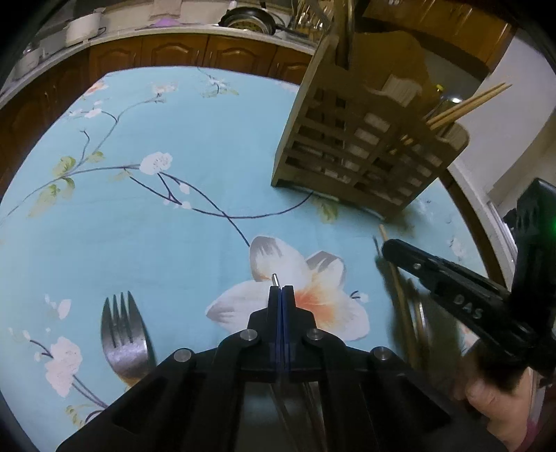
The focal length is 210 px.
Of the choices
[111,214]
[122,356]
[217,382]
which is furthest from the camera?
[111,214]

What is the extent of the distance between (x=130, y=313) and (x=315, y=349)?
0.380 feet

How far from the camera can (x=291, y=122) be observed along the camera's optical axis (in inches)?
6.87

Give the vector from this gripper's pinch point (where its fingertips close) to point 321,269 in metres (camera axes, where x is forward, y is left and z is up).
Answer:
(0.048, -0.036, 0.009)

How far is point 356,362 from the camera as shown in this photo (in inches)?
2.82

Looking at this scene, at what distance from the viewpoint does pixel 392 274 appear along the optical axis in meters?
0.205

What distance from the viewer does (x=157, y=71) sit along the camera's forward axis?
28.4cm

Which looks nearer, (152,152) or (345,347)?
(345,347)

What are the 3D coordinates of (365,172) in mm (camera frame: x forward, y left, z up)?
(195, -84, 64)

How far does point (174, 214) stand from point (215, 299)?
0.075 metres

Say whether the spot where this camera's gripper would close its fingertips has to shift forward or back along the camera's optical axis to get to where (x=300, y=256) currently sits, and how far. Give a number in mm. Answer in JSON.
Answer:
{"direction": "forward", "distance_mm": 48}

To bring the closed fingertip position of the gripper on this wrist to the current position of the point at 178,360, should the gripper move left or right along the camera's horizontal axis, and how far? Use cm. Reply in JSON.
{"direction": "left", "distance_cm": 3.7}

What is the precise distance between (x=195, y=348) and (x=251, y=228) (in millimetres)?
102

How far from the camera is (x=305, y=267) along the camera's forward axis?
174 millimetres

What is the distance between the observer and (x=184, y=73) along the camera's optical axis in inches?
11.64

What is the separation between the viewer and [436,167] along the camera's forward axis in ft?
0.559

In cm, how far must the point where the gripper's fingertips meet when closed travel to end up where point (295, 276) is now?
3.9

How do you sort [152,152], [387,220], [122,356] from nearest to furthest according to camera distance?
[122,356] → [152,152] → [387,220]

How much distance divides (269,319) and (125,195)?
0.518 ft

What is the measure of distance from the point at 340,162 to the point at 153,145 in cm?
19.3

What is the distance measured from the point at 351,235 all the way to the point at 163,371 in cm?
19.8

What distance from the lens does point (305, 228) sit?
19.6 cm

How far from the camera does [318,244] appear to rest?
19.1cm

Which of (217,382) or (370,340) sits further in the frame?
(370,340)

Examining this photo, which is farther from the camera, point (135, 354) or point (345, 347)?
point (135, 354)

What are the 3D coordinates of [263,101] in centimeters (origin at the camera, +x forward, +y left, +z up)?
(30.5, 2.6, 22.5)

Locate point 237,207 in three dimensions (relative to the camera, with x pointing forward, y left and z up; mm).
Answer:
(183, 36, 27)
